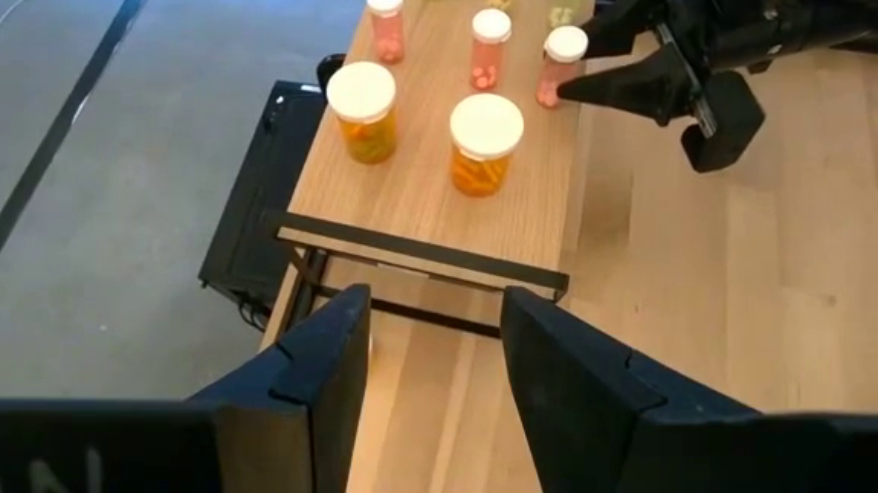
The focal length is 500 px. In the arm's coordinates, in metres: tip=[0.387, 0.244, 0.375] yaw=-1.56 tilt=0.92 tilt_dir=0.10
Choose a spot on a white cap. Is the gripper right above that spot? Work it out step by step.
White cap: at (486, 116)
Spot straight below the gripper: (460, 475)
Error right in the picture: about 0.034 m
Error up in the picture: about 0.190 m
Picture right, in the arm's axes = (cos(yaw), sin(yaw)) = (cos(-1.56), sin(-1.56)) = (0.011, -1.000)
Picture up, in the arm's axes = (-sin(yaw), cos(yaw)) = (1.000, 0.011)
Move = error right * picture right + error up * picture up = 0.034 * (0.011, -1.000) + 0.190 * (1.000, 0.011) = (0.190, -0.032) m
Goal = tip + move = (0.387, 0.244) + (0.190, -0.032) = (0.577, 0.212) m
Distance to move = sqrt(0.190^2 + (-0.032)^2) = 0.193 m
Lined up (within 0.02 m)? 0.193 >= 0.02, so no
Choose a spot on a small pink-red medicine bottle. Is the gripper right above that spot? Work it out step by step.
Small pink-red medicine bottle: at (492, 22)
Spot straight below the gripper: (460, 475)
Error right in the picture: about 0.048 m
Error up in the picture: about 0.276 m
Picture right, in the arm's axes = (cos(yaw), sin(yaw)) = (cos(-1.56), sin(-1.56)) = (0.011, -1.000)
Picture up, in the arm's axes = (-sin(yaw), cos(yaw)) = (1.000, 0.011)
Move = error right * picture right + error up * picture up = 0.048 * (0.011, -1.000) + 0.276 * (1.000, 0.011) = (0.277, -0.045) m
Goal = tip + move = (0.387, 0.244) + (0.277, -0.045) = (0.664, 0.199) m
Distance to move = sqrt(0.277^2 + (-0.045)^2) = 0.281 m
Lined up (within 0.02 m)? 0.281 >= 0.02, so no
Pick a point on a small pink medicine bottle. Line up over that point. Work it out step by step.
Small pink medicine bottle: at (567, 41)
Spot straight below the gripper: (460, 475)
Error right in the picture: about 0.099 m
Error up in the picture: about 0.253 m
Picture right, in the arm's axes = (cos(yaw), sin(yaw)) = (cos(-1.56), sin(-1.56)) = (0.011, -1.000)
Picture up, in the arm's axes = (-sin(yaw), cos(yaw)) = (1.000, 0.011)
Move = error right * picture right + error up * picture up = 0.099 * (0.011, -1.000) + 0.253 * (1.000, 0.011) = (0.254, -0.096) m
Goal = tip + move = (0.387, 0.244) + (0.254, -0.096) = (0.641, 0.148) m
Distance to move = sqrt(0.254^2 + (-0.096)^2) = 0.272 m
Already lined up (within 0.02 m)? 0.272 >= 0.02, so no
